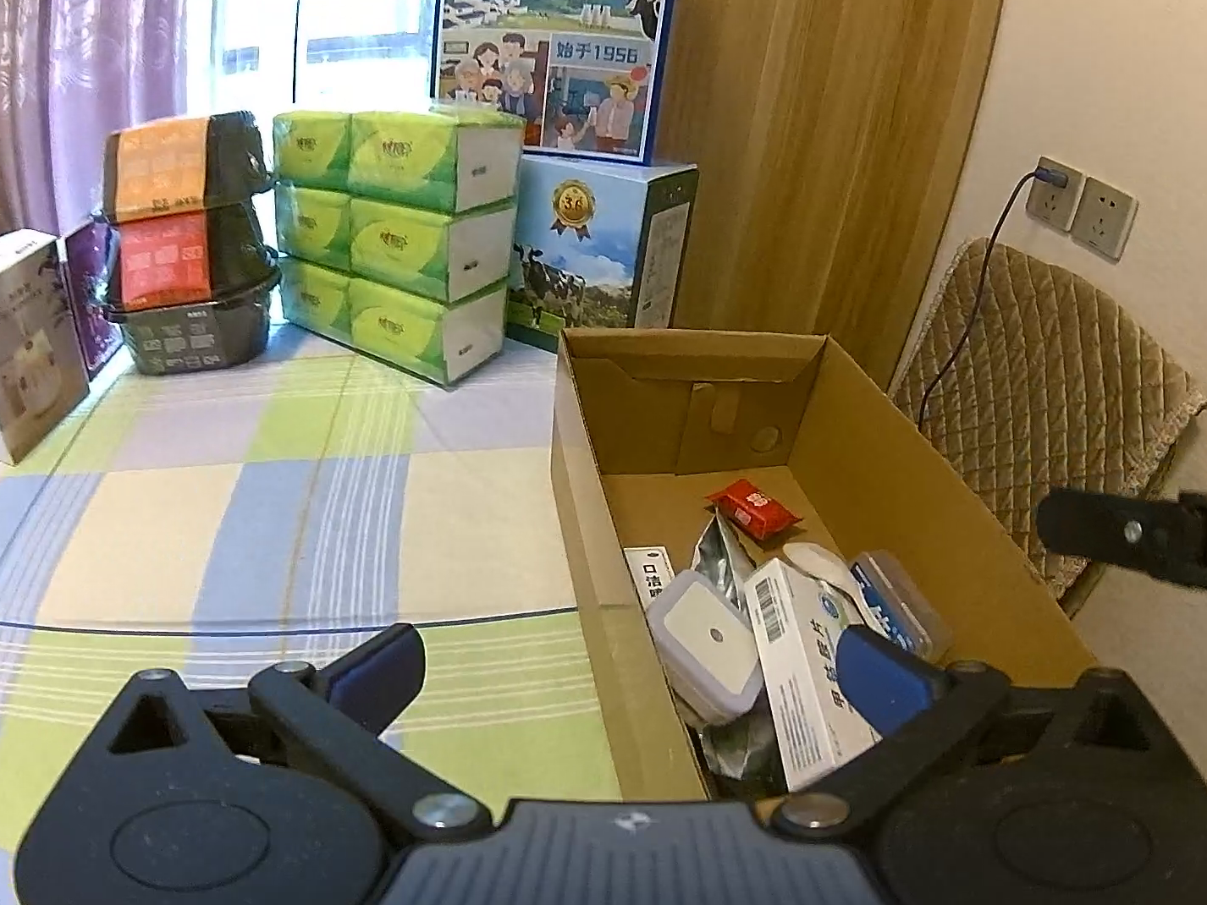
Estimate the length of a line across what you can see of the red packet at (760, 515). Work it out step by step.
Actual size ~ 5.3 cm
Endpoints: (724, 489), (781, 531)
Apparent size = sqrt((781 - 724)**2 + (531 - 489)**2) = 71 px
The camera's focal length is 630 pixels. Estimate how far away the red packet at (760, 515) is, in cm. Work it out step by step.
Depth = focal length * actual size / apparent size = 630 * 5.3 / 71 = 47.0 cm
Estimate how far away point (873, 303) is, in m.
0.89
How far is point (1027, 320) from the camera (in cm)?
67.0
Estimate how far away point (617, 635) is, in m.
0.27
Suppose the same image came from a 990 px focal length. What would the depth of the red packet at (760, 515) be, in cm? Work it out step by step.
Depth = focal length * actual size / apparent size = 990 * 5.3 / 71 = 73.9 cm
